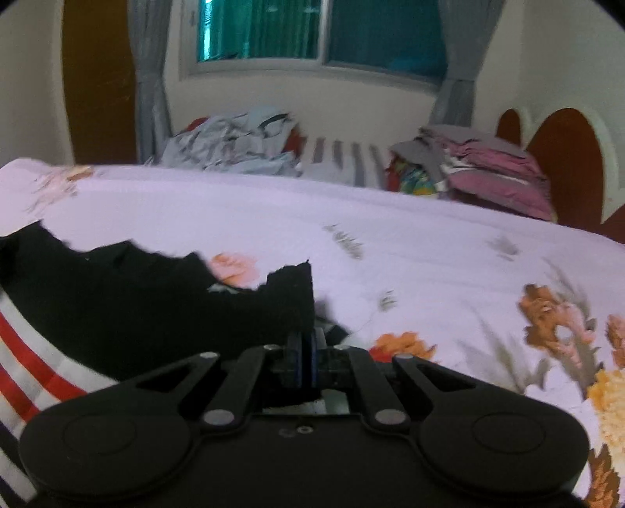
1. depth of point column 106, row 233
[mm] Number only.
299
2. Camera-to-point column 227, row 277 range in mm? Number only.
263
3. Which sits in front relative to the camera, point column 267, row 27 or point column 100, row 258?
point column 100, row 258
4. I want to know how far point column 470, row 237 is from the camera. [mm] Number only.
337
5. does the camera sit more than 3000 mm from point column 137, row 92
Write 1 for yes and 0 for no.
0
